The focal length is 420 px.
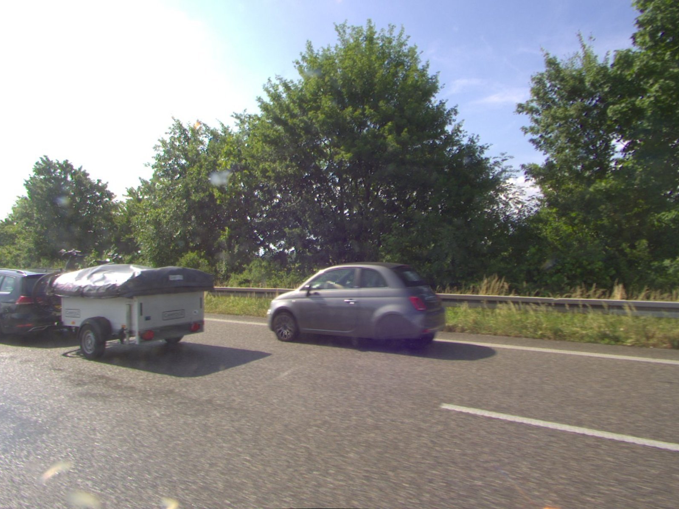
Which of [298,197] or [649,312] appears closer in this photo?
[649,312]

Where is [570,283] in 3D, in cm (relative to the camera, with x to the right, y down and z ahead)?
(619, 76, 1145)

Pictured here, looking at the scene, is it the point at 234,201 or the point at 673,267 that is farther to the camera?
the point at 234,201

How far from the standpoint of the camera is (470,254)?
14.0 m

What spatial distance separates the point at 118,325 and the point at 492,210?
1034cm

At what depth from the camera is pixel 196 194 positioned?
76.1 ft

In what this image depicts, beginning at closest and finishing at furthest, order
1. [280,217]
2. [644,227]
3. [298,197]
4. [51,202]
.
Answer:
[644,227], [298,197], [280,217], [51,202]

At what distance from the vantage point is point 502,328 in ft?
29.5

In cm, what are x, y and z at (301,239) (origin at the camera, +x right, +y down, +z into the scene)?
(-155, -56, 1658)

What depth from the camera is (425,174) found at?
15.7 m

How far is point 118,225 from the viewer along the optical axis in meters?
27.4

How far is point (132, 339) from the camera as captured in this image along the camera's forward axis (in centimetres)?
689

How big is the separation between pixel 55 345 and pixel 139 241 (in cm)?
1636

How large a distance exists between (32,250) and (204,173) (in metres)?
16.5

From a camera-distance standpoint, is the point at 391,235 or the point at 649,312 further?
the point at 391,235

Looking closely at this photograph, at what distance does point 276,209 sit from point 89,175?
1606 centimetres

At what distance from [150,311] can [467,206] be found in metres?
11.3

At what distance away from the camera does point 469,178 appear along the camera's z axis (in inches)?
559

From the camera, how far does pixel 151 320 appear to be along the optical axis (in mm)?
6072

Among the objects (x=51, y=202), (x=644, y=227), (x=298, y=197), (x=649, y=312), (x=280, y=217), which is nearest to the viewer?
(x=649, y=312)

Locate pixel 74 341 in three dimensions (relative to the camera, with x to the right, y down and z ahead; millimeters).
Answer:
(-5283, 1661, 8026)

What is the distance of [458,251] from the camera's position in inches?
523

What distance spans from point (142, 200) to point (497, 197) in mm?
21635
